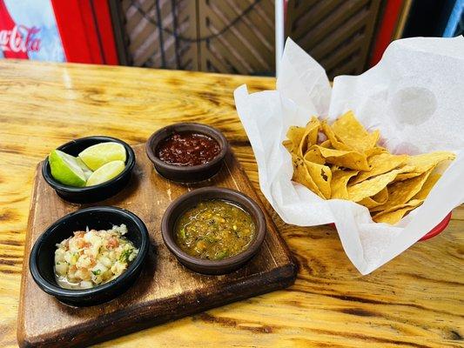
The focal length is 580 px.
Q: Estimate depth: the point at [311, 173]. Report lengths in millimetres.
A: about 560 millimetres
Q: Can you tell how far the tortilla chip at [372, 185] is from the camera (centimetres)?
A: about 54.6 centimetres
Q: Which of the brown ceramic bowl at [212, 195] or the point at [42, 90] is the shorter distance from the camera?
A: the brown ceramic bowl at [212, 195]
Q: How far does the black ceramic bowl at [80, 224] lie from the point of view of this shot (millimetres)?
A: about 544 millimetres
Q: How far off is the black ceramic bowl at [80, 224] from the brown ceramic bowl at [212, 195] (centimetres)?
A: about 12.9 centimetres
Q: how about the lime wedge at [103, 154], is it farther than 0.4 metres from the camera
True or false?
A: true
